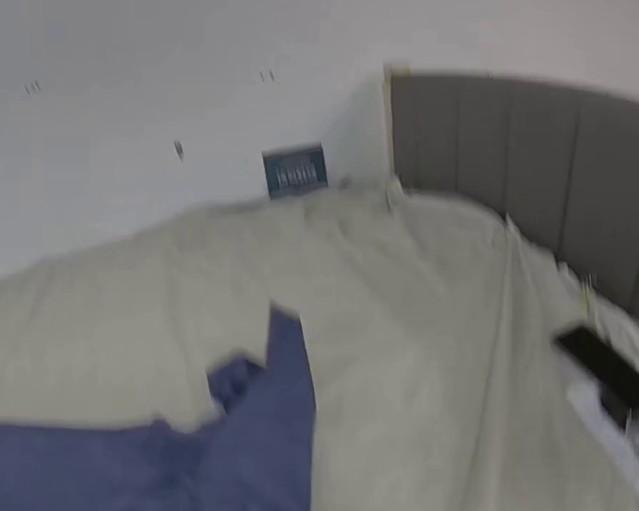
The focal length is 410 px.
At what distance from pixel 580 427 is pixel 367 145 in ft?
3.354

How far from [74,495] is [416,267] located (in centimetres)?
56.7

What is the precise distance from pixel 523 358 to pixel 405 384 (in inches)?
6.12

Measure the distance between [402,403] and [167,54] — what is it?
3.313 feet

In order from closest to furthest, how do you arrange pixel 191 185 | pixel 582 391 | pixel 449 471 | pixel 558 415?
pixel 449 471
pixel 558 415
pixel 582 391
pixel 191 185

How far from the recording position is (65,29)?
84.8 cm

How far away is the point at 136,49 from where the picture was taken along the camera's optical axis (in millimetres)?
938

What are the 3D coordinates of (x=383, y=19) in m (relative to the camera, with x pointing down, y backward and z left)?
(-0.707, -1.123, -0.218)

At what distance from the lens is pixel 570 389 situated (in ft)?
1.327

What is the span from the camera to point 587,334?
1.561 feet

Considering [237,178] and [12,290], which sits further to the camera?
[237,178]

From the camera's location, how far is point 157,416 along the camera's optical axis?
0.392 m

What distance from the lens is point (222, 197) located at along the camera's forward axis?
1.153m

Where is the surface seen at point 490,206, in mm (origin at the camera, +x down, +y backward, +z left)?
(-109, -775, -334)

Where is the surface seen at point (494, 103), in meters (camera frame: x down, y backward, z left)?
(-0.297, -0.719, -0.332)

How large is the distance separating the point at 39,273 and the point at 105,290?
1.030ft

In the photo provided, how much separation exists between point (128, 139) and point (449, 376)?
0.976m

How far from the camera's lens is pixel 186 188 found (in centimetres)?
111.0

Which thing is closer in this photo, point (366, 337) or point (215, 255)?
point (366, 337)

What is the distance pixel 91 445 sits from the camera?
13.62 inches

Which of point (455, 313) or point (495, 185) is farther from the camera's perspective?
point (495, 185)

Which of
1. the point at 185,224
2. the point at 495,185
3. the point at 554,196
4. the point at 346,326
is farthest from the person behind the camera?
the point at 185,224

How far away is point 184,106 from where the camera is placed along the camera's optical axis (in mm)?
1035
